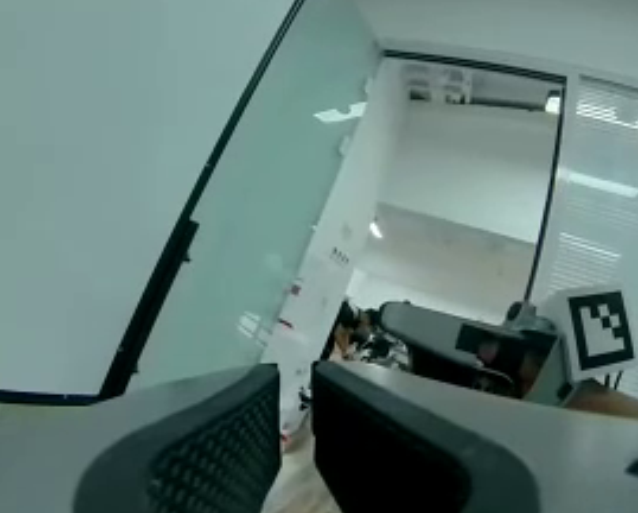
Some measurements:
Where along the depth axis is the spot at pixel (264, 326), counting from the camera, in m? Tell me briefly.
I'd estimate 1.48m.

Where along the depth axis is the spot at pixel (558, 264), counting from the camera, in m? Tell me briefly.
I'd estimate 1.20m.

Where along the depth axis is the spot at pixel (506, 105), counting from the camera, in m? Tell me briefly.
I'd estimate 3.00m.

